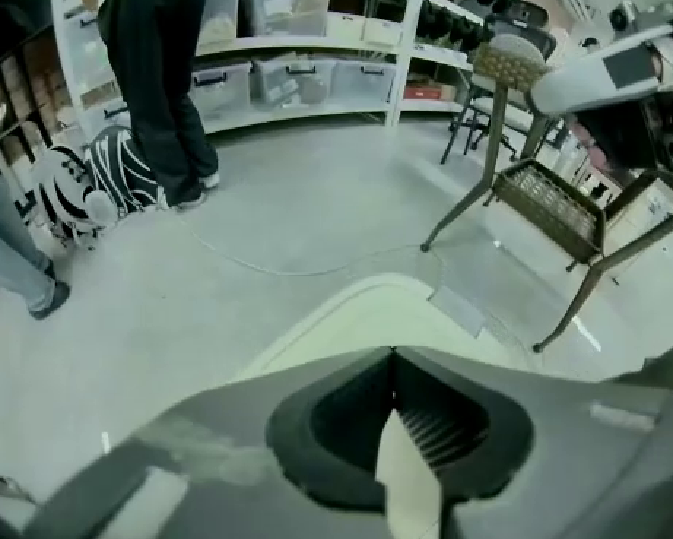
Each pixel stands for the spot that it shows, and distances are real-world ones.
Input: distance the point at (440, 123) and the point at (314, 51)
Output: 1.290m
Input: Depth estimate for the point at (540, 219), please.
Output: 0.432m
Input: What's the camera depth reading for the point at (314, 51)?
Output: 1.055m
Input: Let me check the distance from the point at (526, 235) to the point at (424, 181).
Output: 0.618m
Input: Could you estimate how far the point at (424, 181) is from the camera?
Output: 1.053m
